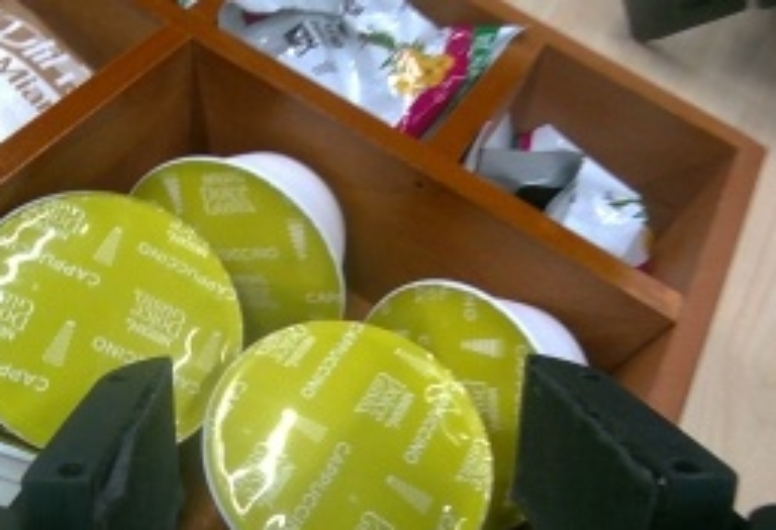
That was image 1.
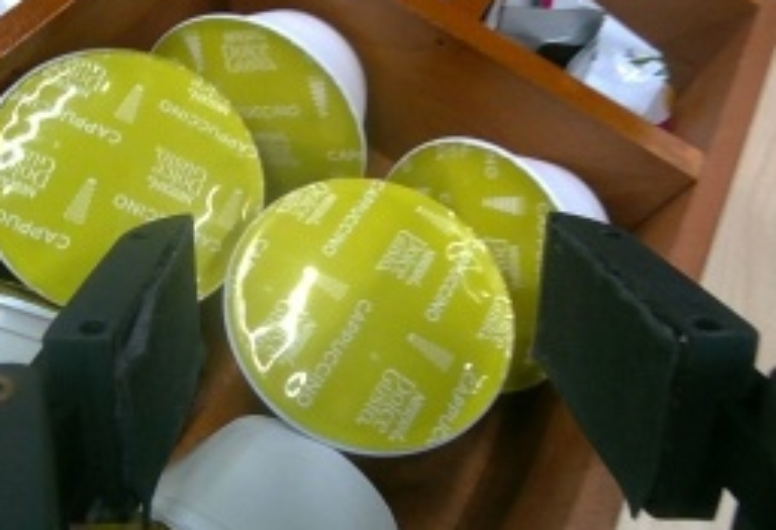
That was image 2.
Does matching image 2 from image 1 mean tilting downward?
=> yes
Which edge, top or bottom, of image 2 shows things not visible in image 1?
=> bottom
